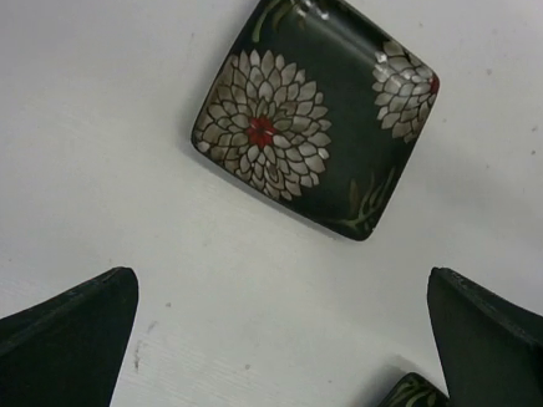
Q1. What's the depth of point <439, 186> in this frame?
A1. The camera is 50.1 cm from point <439, 186>.

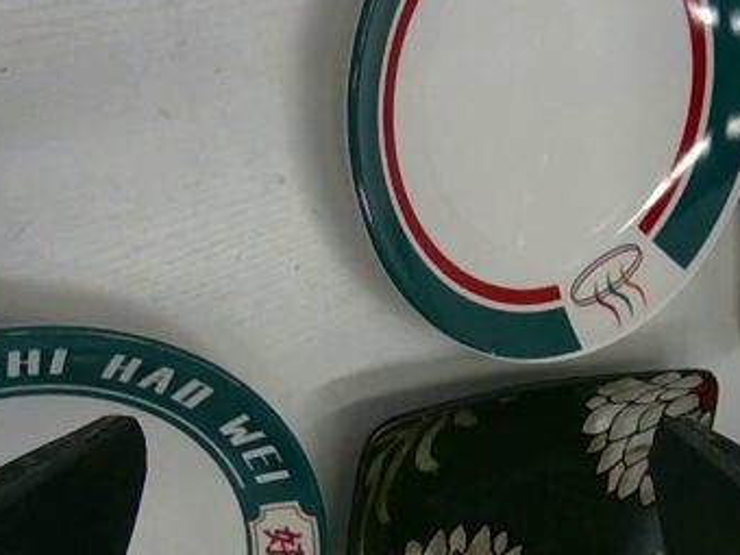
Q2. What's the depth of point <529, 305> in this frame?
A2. The camera is 34.3 cm from point <529, 305>.

